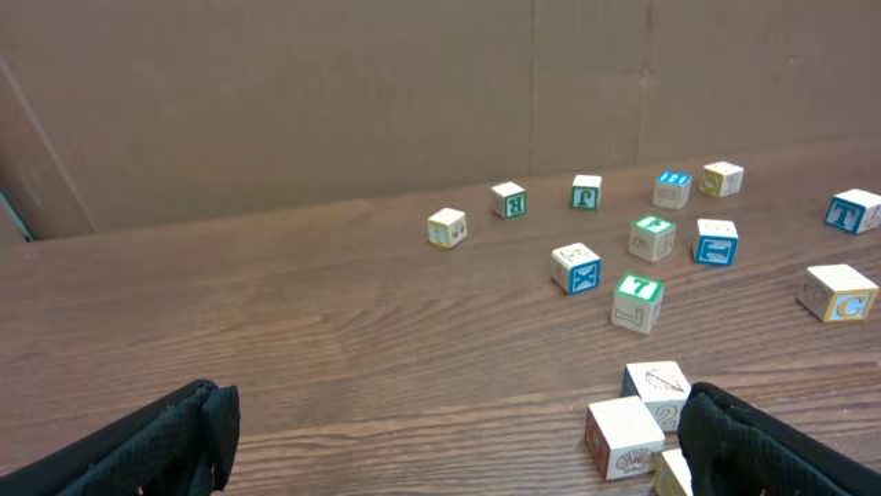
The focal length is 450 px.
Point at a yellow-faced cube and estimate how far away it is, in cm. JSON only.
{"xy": [448, 228], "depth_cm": 46.3}
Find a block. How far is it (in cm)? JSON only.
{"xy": [836, 291], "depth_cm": 31.5}
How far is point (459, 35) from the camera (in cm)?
53.5
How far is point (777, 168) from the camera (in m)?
0.565
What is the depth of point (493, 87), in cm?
56.8
